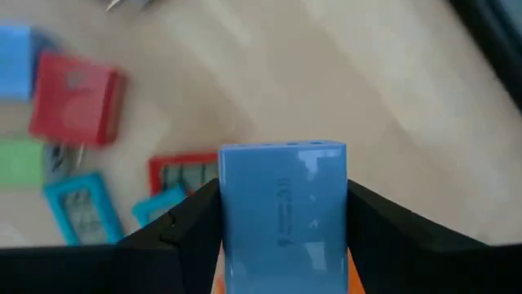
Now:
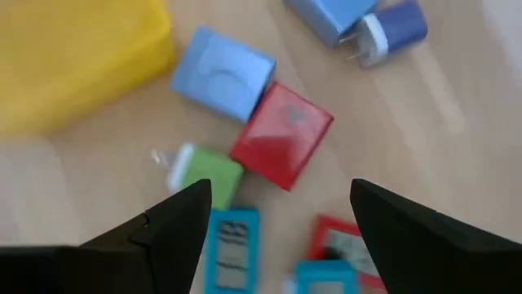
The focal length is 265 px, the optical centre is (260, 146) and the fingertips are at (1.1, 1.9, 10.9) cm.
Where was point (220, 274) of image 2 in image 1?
[80, 234]
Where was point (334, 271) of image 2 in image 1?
[162, 198]
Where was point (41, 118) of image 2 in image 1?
out of view
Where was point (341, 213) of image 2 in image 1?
[171, 148]
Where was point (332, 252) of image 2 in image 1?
[165, 184]
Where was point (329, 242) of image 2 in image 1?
[161, 176]
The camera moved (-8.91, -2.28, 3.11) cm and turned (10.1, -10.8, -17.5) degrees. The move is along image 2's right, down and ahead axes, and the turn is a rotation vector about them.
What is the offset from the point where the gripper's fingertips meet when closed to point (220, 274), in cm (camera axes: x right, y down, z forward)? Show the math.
In image 1: (80, 234)
Lens distortion: small
With the camera's turn undone = (80, 234) rotated by (-10.1, 10.8, 17.5) degrees = (114, 226)
Shift in x = 114 - 220 = -106 px
Pixels from centre = 114 - 260 = -146 px
Depth = (focal length · move right - pixels from centre · move ahead) / shift = (265 · (-8.91) - (-146) · 3.11) / (-106) = (-2361.15 - (-454.06)) / (-106) = -1907.09 / (-106) = 18.0 cm
Right of the camera = (x - centre x) · depth / focal length = (220 - 260) · 18.0 / 265 = -2.7 cm
Down from the camera = (y - centre y) · depth / focal length = (274 - 146) · 18.0 / 265 = 8.7 cm
Offset = (right, down, depth) - fingertips = (-2.7, 8.7, 18.0) - (1.1, 1.9, 10.9) = (-3.8, 6.8, 7.1) cm
Between the fingers? no
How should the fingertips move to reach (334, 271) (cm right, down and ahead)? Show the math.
In image 1: (162, 198)
Lens distortion: small
With the camera's turn undone = (162, 198) rotated by (-10.1, 10.8, 17.5) degrees = (195, 219)
Shift in x = 195 - 334 = -139 px
Pixels from centre = 195 - 260 = -65 px
Depth = (focal length · move right - pixels from centre · move ahead) / shift = (265 · (-8.91) - (-65) · 3.11) / (-139) = (-2361.15 - (-202.15)) / (-139) = -2159 / (-139) = 15.5 cm
Right of the camera = (x - centre x) · depth / focal length = (334 - 260) · 15.5 / 265 = 4.3 cm
Down from the camera = (y - centre y) · depth / focal length = (271 - 146) · 15.5 / 265 = 7.3 cm
Offset = (right, down, depth) - fingertips = (4.3, 7.3, 15.5) - (1.1, 1.9, 10.9) = (3.2, 5.4, 4.6) cm
Between the fingers? no
